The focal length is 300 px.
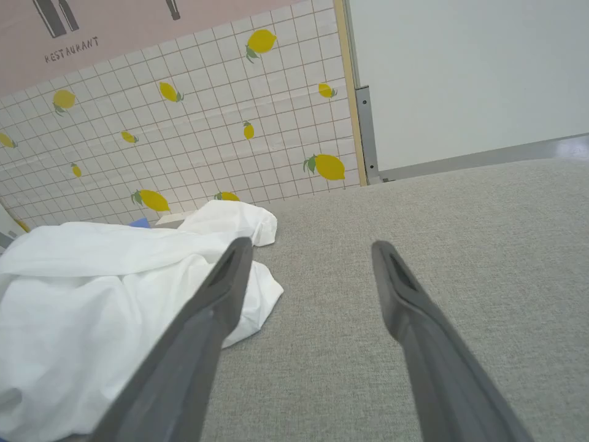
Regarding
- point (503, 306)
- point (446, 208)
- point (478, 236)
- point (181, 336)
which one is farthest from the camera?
point (446, 208)

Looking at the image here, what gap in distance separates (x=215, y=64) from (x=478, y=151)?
34.21 inches

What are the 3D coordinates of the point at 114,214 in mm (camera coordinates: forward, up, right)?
(1057, 22, -626)

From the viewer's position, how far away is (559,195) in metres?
0.301

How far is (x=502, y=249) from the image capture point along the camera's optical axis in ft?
0.812

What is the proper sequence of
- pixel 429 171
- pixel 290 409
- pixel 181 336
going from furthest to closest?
pixel 429 171, pixel 290 409, pixel 181 336

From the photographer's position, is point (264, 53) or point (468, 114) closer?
point (264, 53)

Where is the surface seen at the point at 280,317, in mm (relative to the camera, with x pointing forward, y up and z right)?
(228, -73, -11)

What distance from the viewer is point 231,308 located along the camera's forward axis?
0.085 metres

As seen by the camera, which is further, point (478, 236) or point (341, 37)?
point (341, 37)

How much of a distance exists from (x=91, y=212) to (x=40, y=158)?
0.224 meters

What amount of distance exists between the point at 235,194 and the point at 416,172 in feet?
2.055

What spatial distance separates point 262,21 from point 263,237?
633 mm

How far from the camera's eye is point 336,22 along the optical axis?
0.696m

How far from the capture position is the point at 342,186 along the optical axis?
90.8 centimetres

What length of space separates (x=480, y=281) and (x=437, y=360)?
194 millimetres

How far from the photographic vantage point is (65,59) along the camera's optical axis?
793mm

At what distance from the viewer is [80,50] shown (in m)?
0.778

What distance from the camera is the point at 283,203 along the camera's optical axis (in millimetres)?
409

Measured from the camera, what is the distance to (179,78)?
797 mm

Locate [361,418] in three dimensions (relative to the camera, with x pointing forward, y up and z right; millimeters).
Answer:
(157, -104, 35)

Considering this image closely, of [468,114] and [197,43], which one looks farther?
[468,114]
